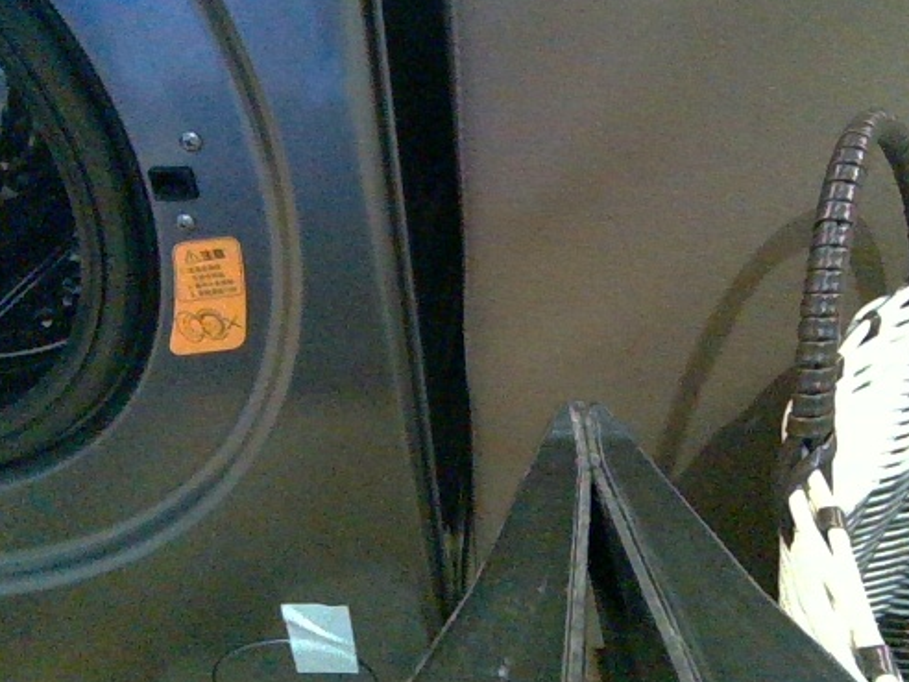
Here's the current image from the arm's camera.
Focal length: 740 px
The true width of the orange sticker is 33 millimetres.
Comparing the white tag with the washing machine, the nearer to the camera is the washing machine.
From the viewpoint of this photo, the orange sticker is 326 millimetres away.
